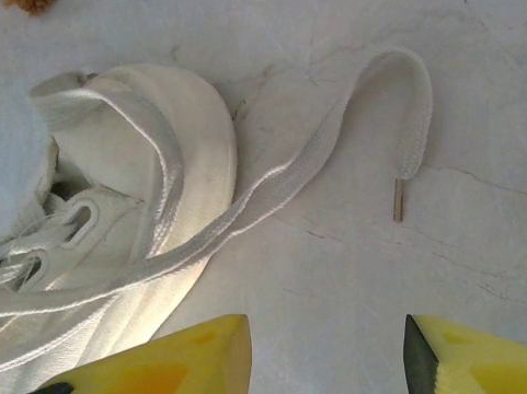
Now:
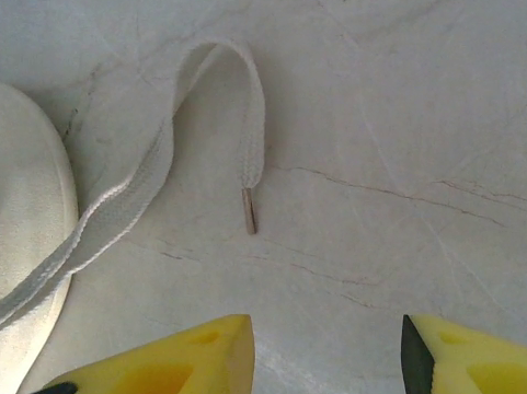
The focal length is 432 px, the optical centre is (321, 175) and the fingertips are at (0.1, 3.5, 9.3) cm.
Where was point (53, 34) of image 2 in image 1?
[233, 37]
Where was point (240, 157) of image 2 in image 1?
[400, 151]
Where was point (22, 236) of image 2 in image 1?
[196, 198]
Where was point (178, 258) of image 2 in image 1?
[320, 237]
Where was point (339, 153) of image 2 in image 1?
[490, 158]
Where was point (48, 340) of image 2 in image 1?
[185, 298]
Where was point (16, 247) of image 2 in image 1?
[191, 206]
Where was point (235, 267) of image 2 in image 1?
[375, 250]
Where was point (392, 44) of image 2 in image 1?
out of view
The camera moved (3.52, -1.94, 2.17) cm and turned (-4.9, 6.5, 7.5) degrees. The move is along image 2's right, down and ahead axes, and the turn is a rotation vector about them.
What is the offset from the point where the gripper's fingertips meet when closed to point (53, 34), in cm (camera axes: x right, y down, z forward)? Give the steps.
Match in image 1: (233, 37)
Lens distortion: small
Corrected for the turn = (233, 37) rotated by (4.9, -6.5, -7.5) degrees = (156, 7)
Disparity in x = 156 - 53 = 103 px
Pixels from centre = 156 - 321 = -165 px
Depth = (focal length * move right - pixels from centre * move ahead) / disparity = (432 * 3.52 - (-165) * 2.17) / 103 = (1520.64 - (-358.05)) / 103 = 1878.69 / 103 = 18.2 cm
Right of the camera: about -11.4 cm
Down from the camera: about -6.1 cm
Offset = (right, down, depth) - fingertips = (-11.4, -6.1, 18.2) - (0.1, 3.5, 9.3) = (-11.5, -9.6, 8.9) cm
If I closed now, would that point be between the fingertips? no
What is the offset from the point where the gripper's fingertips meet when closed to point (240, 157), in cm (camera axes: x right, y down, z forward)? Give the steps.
Match in image 1: (400, 151)
Lens distortion: small
Corrected for the turn = (400, 151) rotated by (4.9, -6.5, -7.5) degrees = (345, 107)
Disparity in x = 345 - 240 = 105 px
Pixels from centre = 345 - 321 = 24 px
Depth = (focal length * move right - pixels from centre * move ahead) / disparity = (432 * 3.52 - 24 * 2.17) / 105 = (1520.64 - 52.08) / 105 = 1468.56 / 105 = 14.0 cm
Right of the camera = (x - centre x) * depth / focal length = (240 - 321) * 14.0 / 432 = -2.6 cm
Down from the camera = (y - centre y) * depth / focal length = (157 - 175) * 14.0 / 432 = -0.6 cm
Offset = (right, down, depth) - fingertips = (-2.6, -0.6, 14.0) - (0.1, 3.5, 9.3) = (-2.7, -4.1, 4.7) cm
If I closed now, would that point be between the fingertips? no
